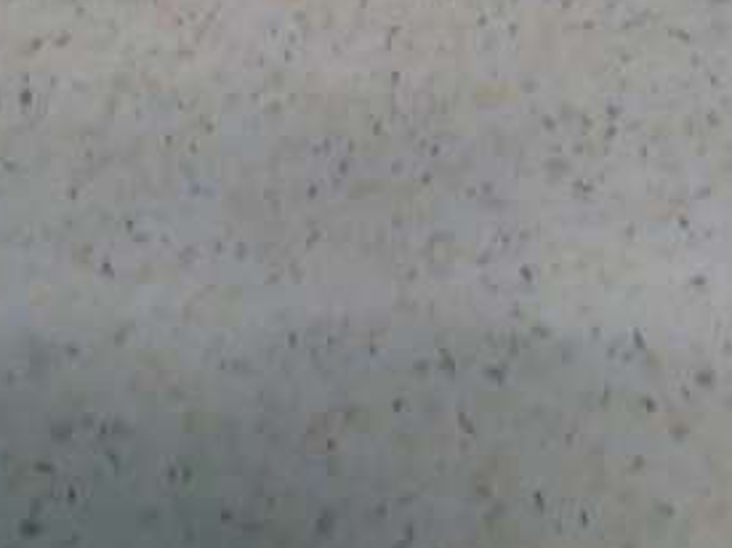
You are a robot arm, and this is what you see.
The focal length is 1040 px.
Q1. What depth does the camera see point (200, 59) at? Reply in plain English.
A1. The camera sees point (200, 59) at a depth of 260 mm.

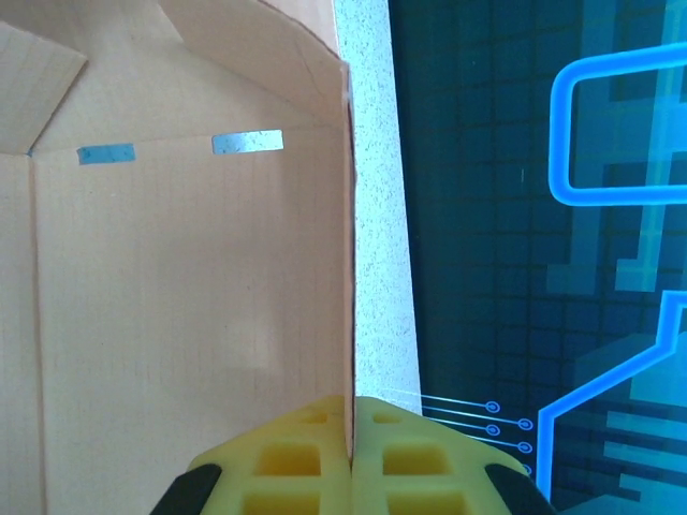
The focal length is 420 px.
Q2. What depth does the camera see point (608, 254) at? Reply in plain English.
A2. The camera sees point (608, 254) at a depth of 416 mm.

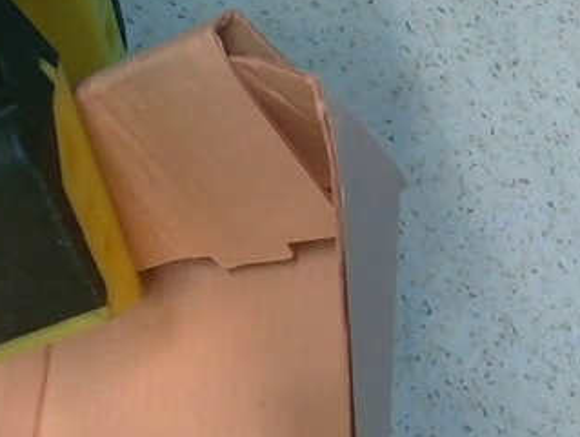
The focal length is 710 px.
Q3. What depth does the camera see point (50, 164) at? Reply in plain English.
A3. The camera sees point (50, 164) at a depth of 101 mm.

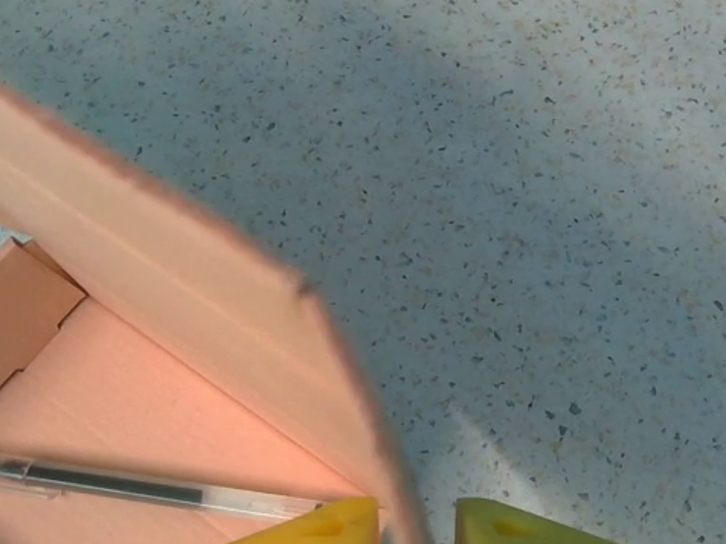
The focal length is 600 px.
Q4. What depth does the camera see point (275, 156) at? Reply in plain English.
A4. The camera sees point (275, 156) at a depth of 258 mm.

